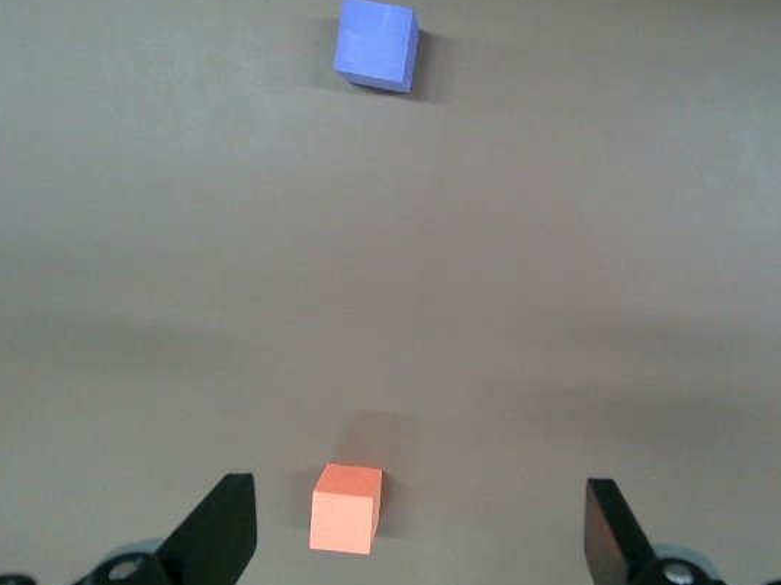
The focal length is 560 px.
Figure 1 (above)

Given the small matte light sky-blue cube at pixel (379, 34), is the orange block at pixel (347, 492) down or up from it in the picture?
Down.

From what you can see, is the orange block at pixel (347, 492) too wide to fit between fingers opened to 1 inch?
Yes.

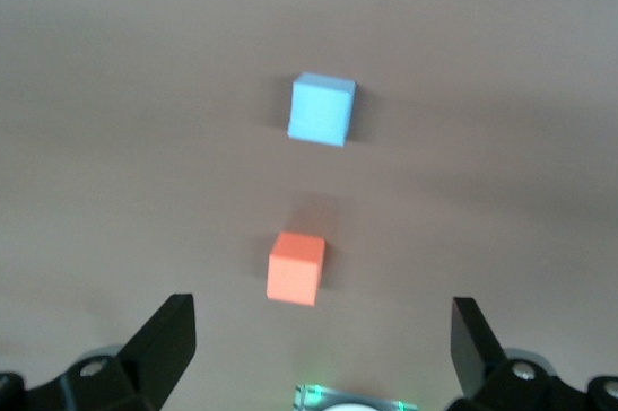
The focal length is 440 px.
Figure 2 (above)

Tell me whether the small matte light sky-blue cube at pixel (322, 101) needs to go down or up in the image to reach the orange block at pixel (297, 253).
Down.

